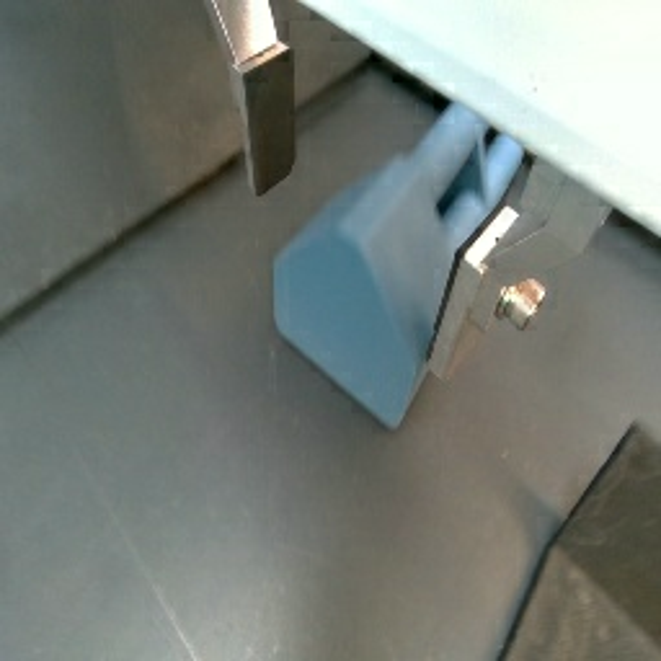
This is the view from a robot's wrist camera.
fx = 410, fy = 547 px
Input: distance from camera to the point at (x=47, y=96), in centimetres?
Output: 17.9
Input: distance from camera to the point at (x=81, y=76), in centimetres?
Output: 18.5
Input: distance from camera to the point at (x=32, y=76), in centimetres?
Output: 17.5
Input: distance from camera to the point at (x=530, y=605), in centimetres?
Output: 13.0
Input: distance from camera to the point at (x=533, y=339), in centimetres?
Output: 18.7
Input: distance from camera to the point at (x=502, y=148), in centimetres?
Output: 22.0
